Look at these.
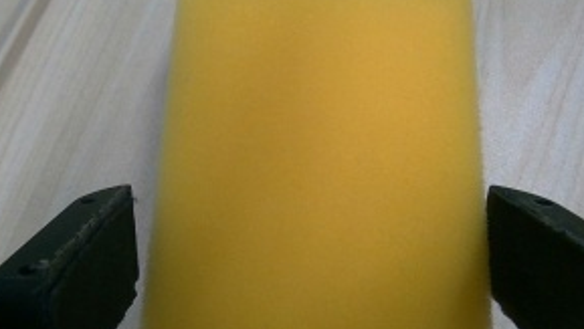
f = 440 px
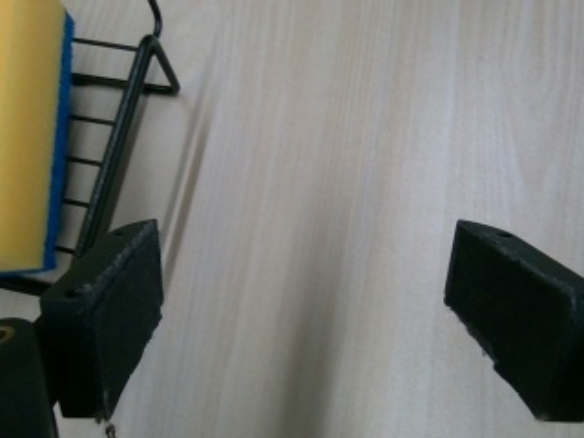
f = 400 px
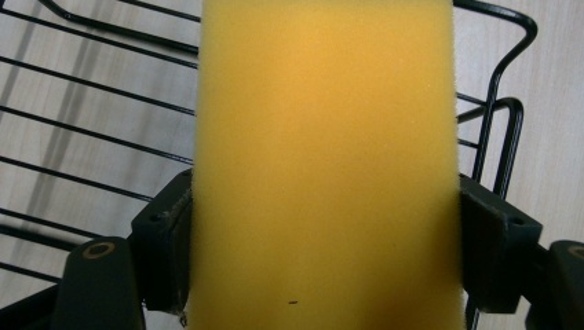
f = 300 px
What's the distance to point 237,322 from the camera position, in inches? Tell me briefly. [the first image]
The photo places point 237,322 at a depth of 3.3 in.
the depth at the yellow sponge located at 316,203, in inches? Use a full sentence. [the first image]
The camera is separated from the yellow sponge located at 316,203 by 3.6 in.
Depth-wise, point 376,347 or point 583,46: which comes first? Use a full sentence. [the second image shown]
Between point 376,347 and point 583,46, the one that comes first in depth is point 376,347.
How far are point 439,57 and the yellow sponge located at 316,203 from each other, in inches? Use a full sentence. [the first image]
The distance from point 439,57 to the yellow sponge located at 316,203 is 1.7 in.
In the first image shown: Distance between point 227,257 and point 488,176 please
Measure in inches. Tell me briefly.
distance from point 227,257 to point 488,176 is roughly 3.2 in
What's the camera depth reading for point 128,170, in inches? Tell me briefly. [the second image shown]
Point 128,170 appears at a camera distance of 7.3 in.
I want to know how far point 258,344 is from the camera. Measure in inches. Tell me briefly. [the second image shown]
Point 258,344 is at a depth of 6.5 in.
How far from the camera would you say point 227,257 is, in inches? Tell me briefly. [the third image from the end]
Along the camera's viewing axis, point 227,257 is 3.4 in out.
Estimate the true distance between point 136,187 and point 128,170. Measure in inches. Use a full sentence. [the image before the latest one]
A string stretched from point 136,187 to point 128,170 would measure 0.4 in.
